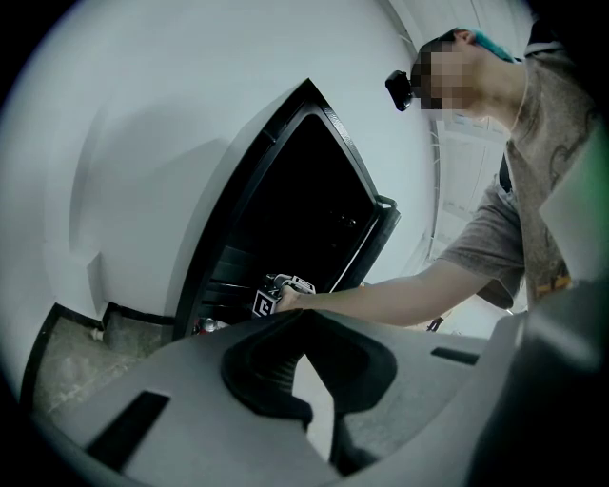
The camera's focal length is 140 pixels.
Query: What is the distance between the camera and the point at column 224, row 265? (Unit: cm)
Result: ~48.7 centimeters
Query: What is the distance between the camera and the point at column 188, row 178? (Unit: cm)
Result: ~36.4 centimeters
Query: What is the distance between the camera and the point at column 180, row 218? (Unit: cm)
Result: ~39.5 centimeters
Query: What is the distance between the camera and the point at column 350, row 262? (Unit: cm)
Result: ~39.8 centimeters
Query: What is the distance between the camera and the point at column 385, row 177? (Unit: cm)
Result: ~94.0 centimeters
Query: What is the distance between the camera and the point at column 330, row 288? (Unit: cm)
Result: ~42.1 centimeters
